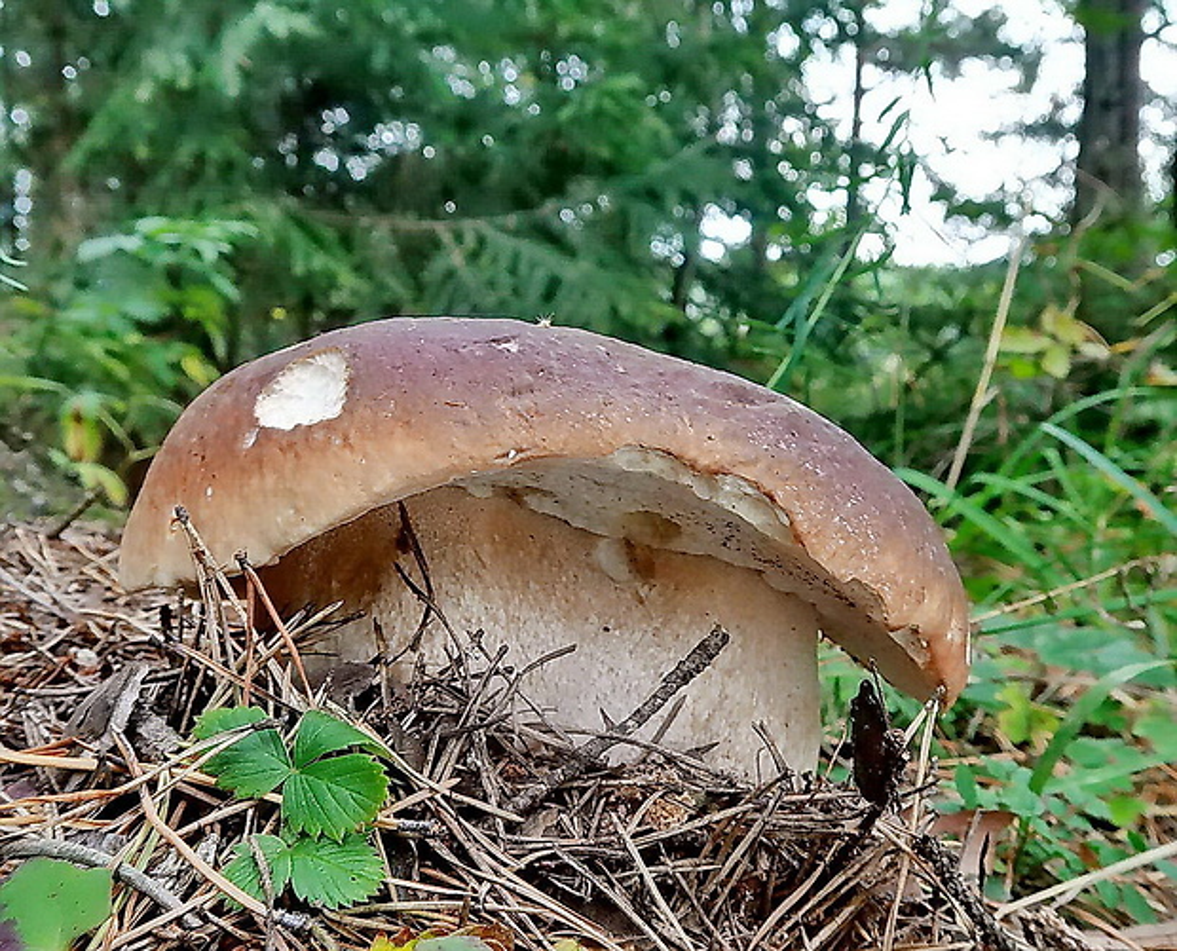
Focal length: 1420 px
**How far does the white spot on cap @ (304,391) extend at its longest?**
Approximately 0.8in

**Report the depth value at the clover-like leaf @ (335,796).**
Approximately 10.1in

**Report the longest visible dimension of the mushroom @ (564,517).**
Approximately 6.7in

